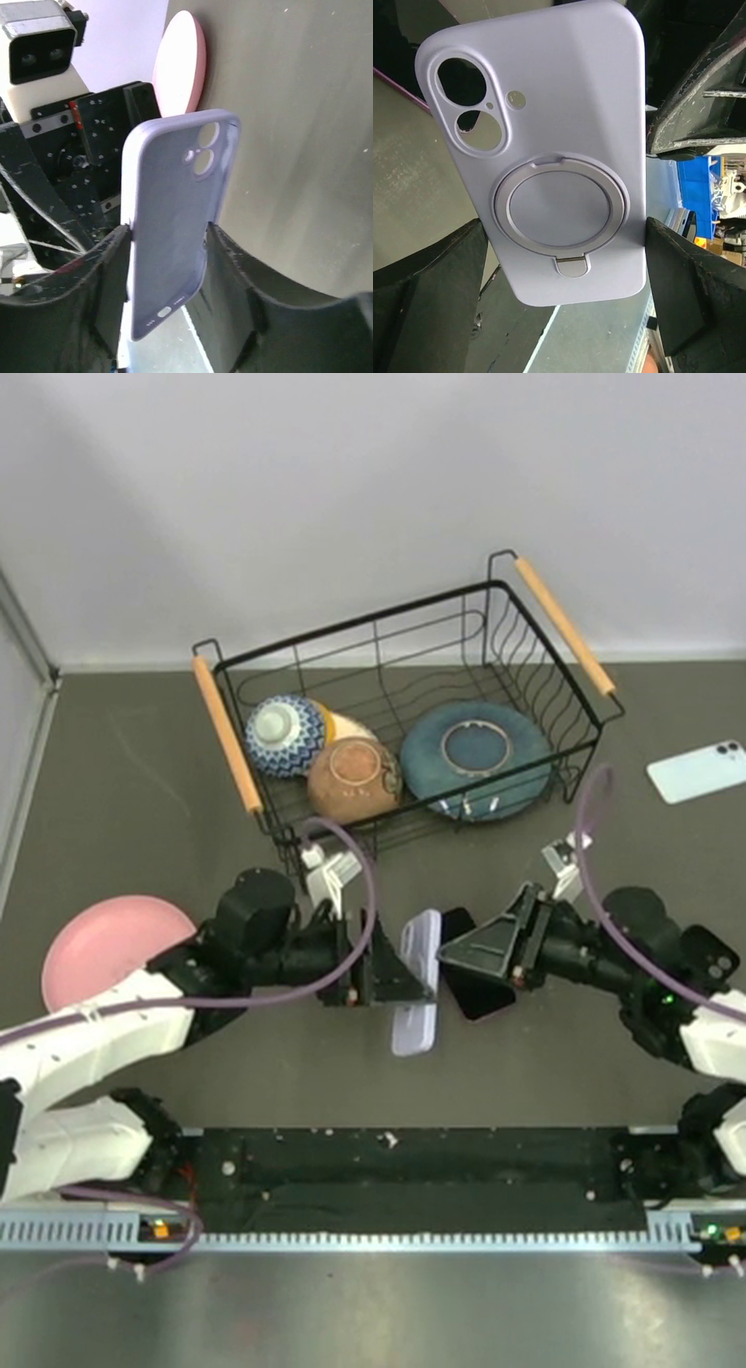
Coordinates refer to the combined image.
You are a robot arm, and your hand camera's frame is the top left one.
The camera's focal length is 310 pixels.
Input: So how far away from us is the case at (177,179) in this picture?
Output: 15.6 centimetres.
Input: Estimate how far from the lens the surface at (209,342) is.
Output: 38.4 centimetres.
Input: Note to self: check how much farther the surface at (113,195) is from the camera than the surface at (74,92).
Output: 3.7 centimetres.
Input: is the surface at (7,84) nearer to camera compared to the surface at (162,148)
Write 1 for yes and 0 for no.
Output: 0
